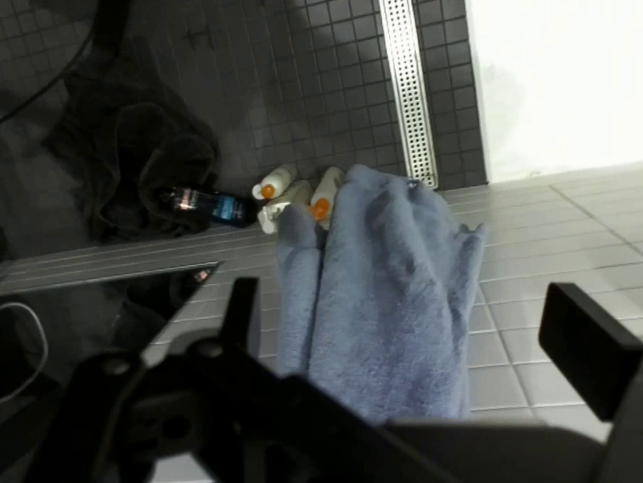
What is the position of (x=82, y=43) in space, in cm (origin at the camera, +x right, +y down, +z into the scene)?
(-64.6, -53.4, 138.1)

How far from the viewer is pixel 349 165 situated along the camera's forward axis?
1395mm

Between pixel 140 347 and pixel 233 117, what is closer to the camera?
pixel 233 117

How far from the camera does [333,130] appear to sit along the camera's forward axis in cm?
136.5

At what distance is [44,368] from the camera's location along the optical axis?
175.7 cm

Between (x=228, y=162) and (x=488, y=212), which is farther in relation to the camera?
(x=228, y=162)

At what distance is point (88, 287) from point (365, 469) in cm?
174.0

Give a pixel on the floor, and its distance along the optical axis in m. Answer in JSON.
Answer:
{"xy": [279, 80], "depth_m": 1.334}

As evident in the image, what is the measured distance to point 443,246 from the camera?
58.1 cm

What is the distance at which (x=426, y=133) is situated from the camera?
1.345m

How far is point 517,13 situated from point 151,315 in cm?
120.2

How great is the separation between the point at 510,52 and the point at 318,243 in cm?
85.9

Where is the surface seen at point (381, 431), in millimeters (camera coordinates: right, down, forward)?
(10, 31, 83)

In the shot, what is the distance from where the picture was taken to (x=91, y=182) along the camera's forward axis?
55.17 inches

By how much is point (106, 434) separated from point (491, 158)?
4.500ft

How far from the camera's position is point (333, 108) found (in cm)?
134.3

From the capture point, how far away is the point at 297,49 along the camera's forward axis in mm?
1302

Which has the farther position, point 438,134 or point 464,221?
point 438,134
